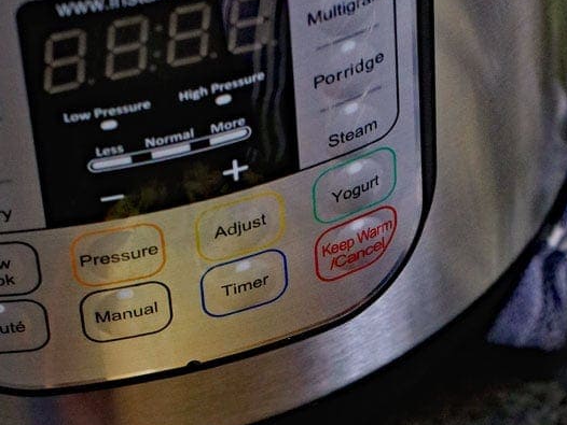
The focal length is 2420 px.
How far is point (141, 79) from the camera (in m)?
0.63
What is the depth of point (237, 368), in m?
0.71
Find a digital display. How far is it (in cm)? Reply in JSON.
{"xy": [160, 90], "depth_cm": 63.8}
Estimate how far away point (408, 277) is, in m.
0.73
